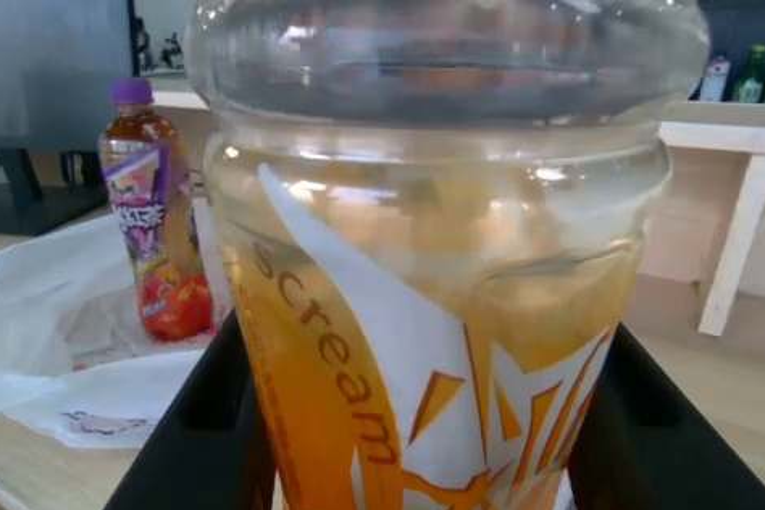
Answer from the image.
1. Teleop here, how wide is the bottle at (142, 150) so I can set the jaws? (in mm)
I'd say 58 millimetres.
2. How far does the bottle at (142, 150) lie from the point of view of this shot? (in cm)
Roughly 39.3 centimetres.
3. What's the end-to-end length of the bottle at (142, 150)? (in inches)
It measures roughly 8.3 inches.
